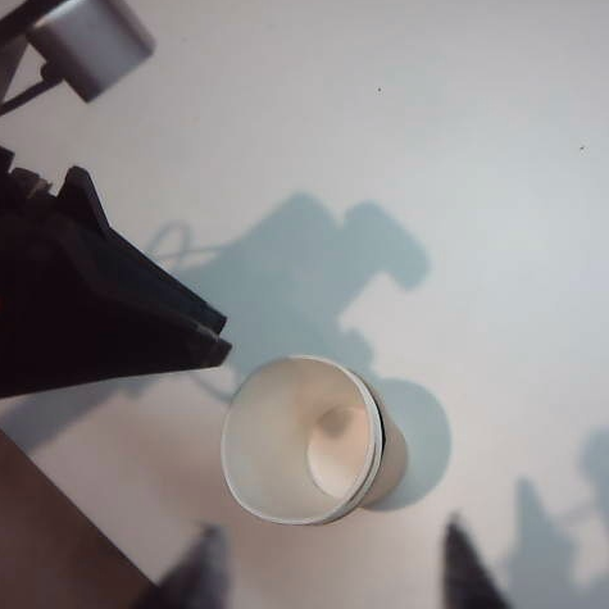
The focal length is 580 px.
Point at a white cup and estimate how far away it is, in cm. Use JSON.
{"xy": [314, 449], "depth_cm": 38.2}
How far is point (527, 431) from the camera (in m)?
0.35
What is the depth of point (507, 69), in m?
0.44
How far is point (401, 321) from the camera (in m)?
0.40
